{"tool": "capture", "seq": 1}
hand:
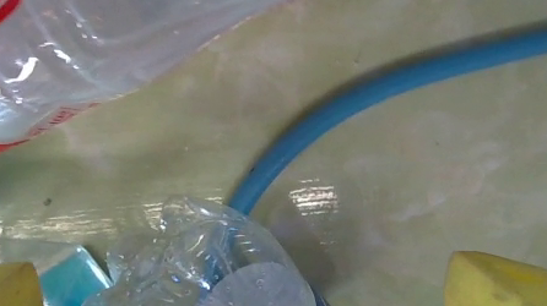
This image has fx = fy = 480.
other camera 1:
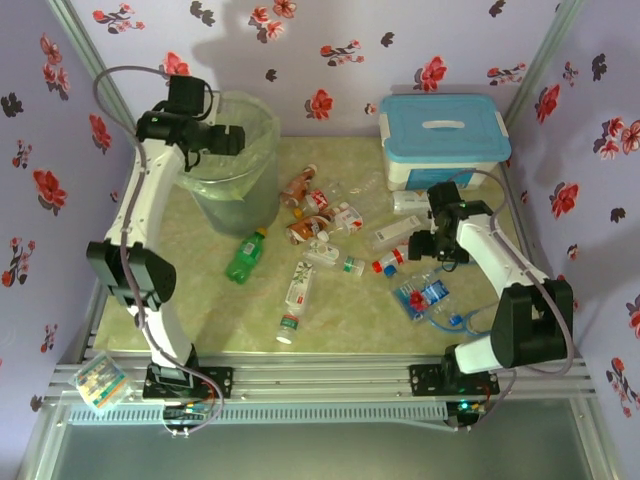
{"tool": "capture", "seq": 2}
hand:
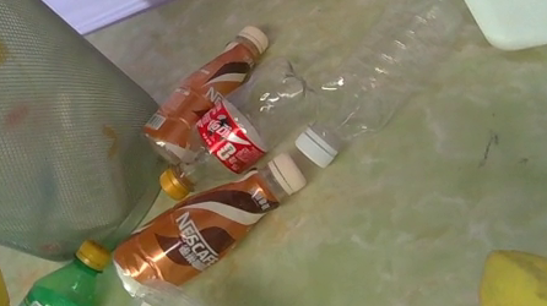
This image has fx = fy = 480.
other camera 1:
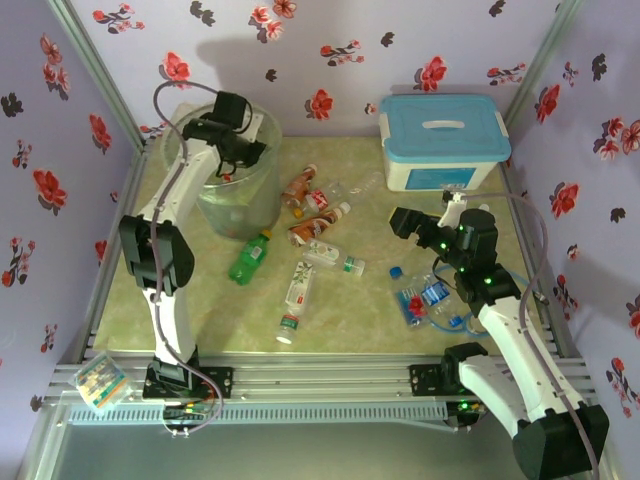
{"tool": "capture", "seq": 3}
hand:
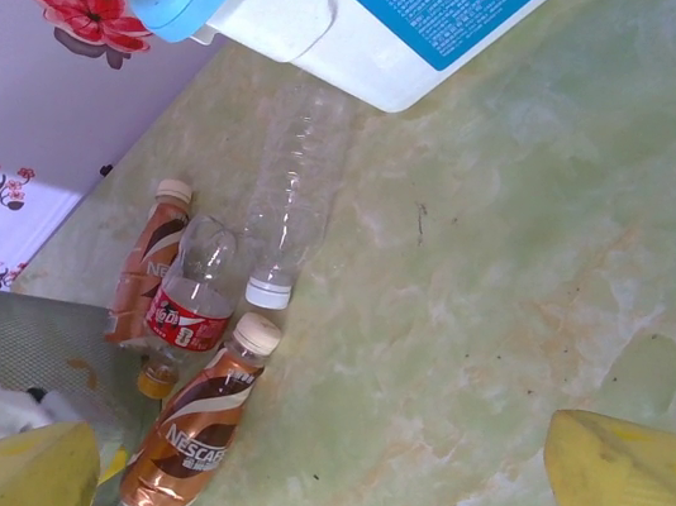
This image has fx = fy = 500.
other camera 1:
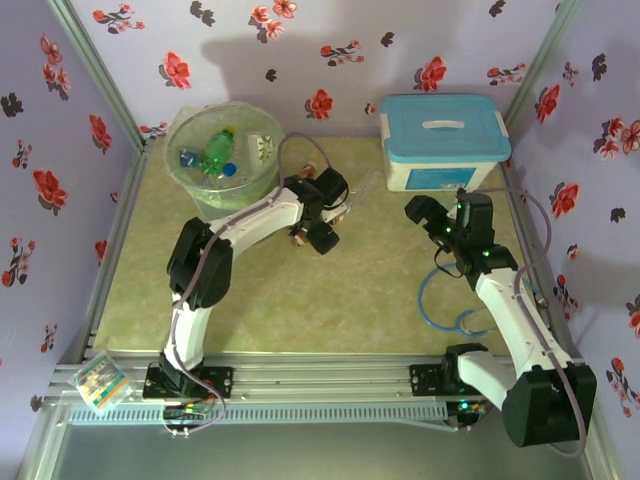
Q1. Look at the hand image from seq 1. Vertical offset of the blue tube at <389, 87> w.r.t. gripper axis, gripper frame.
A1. up: 3 mm

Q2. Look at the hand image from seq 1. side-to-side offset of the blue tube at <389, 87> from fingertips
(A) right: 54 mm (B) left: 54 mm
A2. A

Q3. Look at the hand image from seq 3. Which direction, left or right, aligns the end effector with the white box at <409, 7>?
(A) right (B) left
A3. A

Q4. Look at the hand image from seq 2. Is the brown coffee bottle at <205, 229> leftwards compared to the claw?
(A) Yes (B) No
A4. A

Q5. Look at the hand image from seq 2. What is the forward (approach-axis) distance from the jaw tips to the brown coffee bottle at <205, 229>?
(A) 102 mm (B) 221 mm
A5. B

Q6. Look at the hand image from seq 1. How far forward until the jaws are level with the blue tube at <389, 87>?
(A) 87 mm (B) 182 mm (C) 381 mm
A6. A

